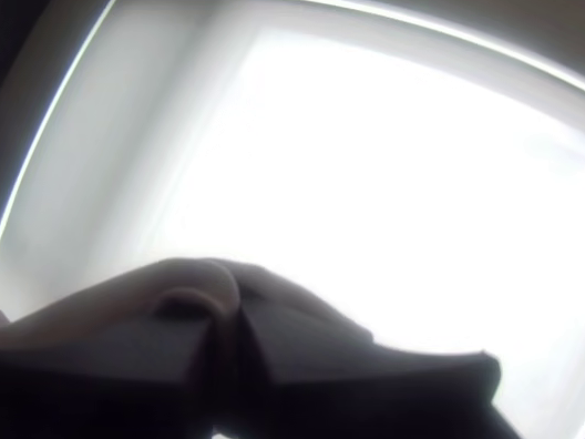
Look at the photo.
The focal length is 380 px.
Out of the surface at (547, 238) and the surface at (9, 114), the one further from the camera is the surface at (9, 114).
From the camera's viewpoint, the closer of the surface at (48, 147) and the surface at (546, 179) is the surface at (546, 179).
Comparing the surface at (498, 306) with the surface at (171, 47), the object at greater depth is the surface at (171, 47).
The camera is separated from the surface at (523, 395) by 63.9 cm.
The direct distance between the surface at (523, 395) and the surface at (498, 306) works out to 21.2 cm.
